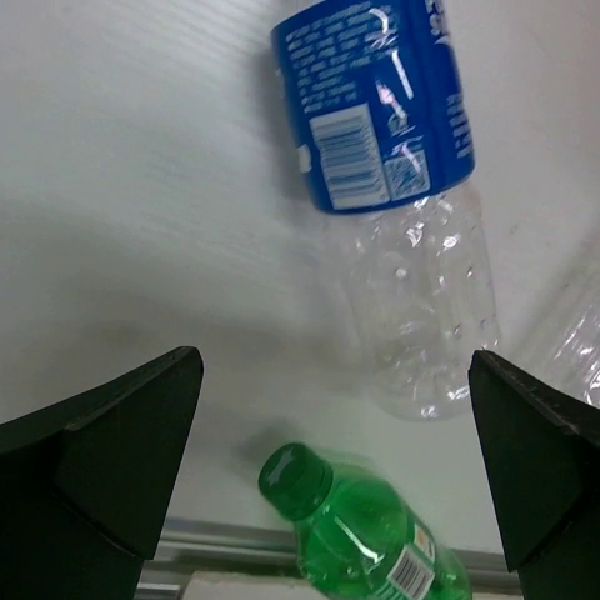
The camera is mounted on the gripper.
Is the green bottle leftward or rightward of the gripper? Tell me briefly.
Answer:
Right for the green bottle.
